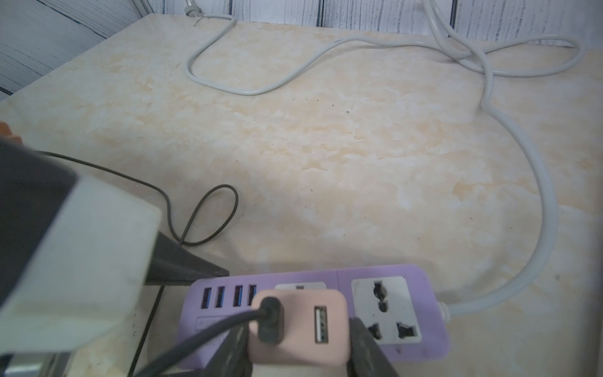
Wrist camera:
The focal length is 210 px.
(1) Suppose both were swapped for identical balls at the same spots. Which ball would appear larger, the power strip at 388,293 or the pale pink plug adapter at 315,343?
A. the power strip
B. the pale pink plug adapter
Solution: B.
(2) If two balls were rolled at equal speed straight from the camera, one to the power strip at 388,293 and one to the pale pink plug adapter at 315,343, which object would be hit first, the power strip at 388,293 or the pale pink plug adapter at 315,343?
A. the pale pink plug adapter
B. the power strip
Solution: A.
